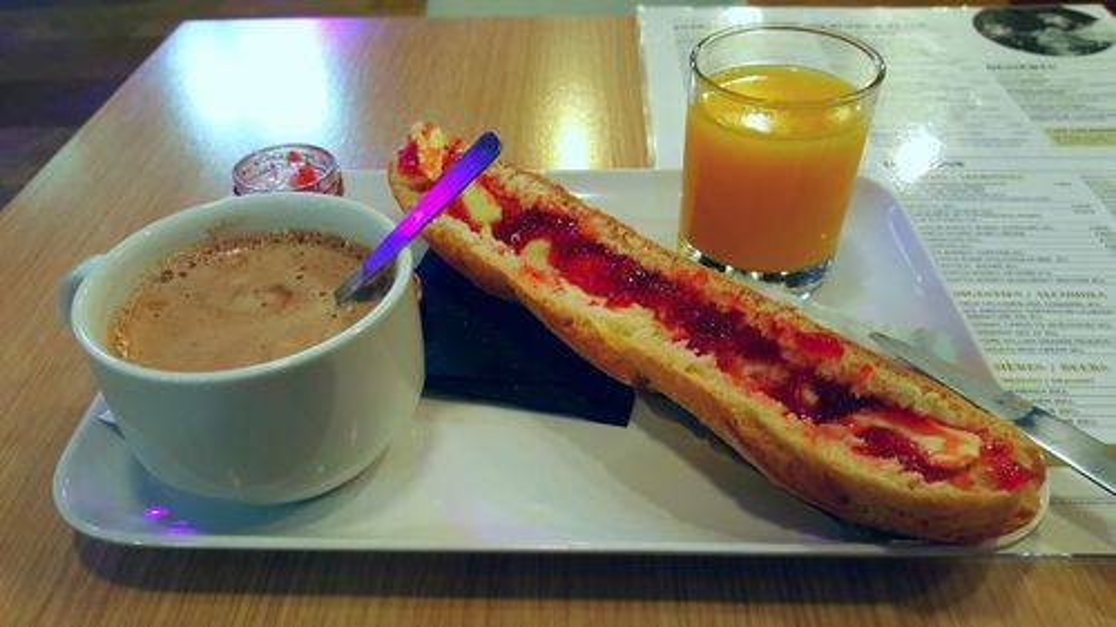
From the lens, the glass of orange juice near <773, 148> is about 467mm away.
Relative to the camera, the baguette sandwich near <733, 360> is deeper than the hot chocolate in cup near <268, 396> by 61mm.
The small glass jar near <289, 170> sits 532mm from the camera.
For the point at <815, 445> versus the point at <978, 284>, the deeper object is the point at <978, 284>.
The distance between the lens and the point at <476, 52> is 683mm.
